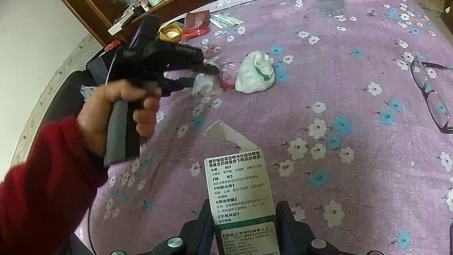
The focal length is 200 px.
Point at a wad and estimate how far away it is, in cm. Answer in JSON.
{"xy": [256, 74], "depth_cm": 27.3}
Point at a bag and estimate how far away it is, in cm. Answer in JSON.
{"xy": [204, 82], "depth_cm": 32.1}
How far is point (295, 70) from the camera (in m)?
0.297
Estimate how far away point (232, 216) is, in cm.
10.2
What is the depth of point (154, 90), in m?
0.225
